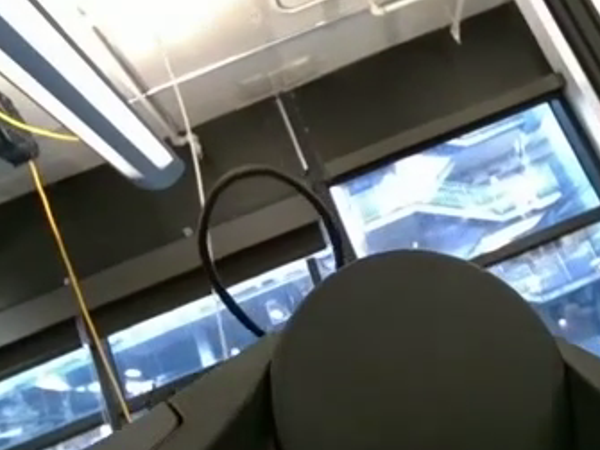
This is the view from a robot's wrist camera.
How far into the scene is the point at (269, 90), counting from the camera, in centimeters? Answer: 368.6 cm
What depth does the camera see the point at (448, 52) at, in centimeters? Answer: 370.9 cm
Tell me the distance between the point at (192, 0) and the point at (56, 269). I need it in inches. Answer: 70.4 in
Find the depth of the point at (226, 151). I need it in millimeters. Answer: 3712 mm
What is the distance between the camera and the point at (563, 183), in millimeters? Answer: 3486 mm
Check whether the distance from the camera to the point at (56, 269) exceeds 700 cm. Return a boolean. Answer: false
